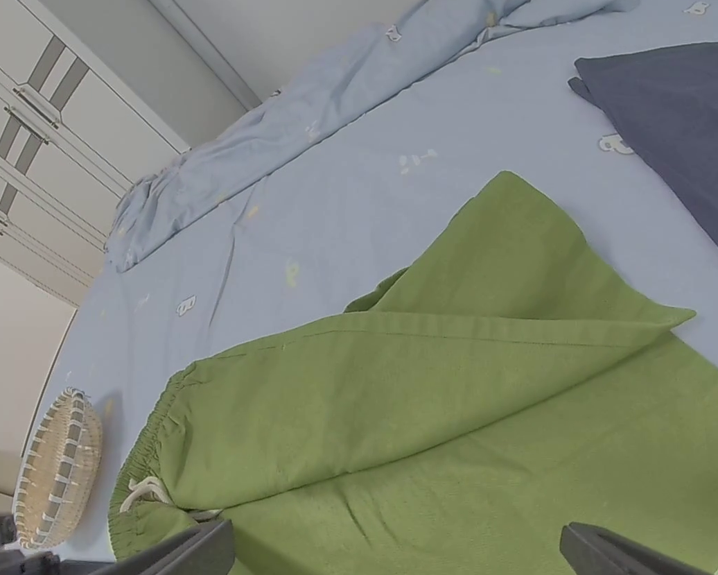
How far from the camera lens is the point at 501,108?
40.6cm

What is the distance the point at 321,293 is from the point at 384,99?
0.408m

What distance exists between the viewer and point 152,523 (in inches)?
9.97

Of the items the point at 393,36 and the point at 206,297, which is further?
the point at 393,36

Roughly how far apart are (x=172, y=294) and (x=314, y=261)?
34.2cm

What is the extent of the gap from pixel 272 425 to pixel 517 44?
64.8cm

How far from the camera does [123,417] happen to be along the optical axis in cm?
47.1

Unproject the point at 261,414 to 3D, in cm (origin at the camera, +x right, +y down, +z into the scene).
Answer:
(-7.7, 9.6, 26.2)

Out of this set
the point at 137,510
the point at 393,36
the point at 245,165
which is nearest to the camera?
the point at 137,510

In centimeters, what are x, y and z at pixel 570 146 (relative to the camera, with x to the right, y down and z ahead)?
(20.0, -14.4, 30.9)

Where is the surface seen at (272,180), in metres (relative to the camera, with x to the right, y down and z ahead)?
(-0.155, -0.193, 0.641)

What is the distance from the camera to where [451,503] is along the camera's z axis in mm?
180

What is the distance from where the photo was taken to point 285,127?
0.673 meters

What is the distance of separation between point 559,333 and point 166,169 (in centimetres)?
124.1

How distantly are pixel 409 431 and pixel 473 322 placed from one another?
0.261 feet

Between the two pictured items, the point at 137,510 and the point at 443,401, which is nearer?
the point at 443,401

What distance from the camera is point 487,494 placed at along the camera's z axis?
17.3 cm

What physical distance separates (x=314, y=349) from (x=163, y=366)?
1.088 feet

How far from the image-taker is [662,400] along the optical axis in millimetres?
151

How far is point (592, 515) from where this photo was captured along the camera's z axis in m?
0.135

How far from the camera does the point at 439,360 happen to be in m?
0.217

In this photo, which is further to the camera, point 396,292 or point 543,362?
point 396,292

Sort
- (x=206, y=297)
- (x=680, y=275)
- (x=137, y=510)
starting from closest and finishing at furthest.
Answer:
1. (x=680, y=275)
2. (x=137, y=510)
3. (x=206, y=297)
